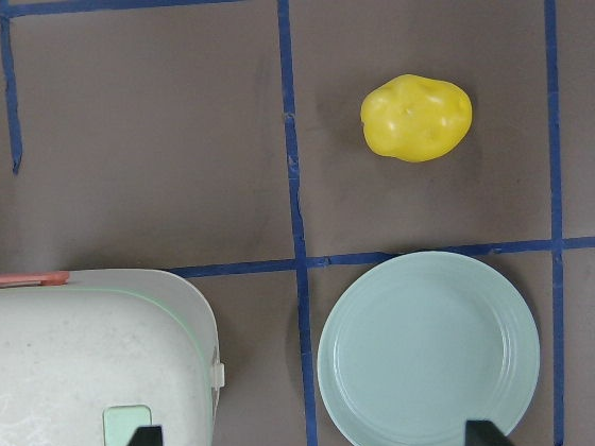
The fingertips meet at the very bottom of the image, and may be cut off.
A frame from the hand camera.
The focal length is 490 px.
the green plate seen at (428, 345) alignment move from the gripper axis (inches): 5.1 to the right, 2.3 down
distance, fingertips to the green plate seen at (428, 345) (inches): 12.7
